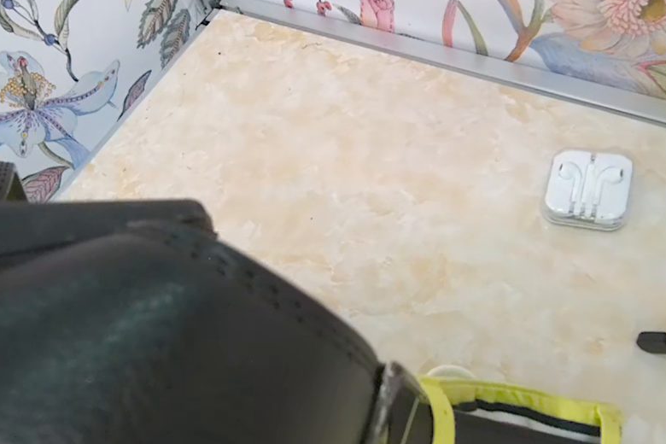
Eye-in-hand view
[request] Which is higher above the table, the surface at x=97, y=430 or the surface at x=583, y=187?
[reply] the surface at x=97, y=430
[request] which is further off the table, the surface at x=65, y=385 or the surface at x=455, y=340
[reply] the surface at x=65, y=385
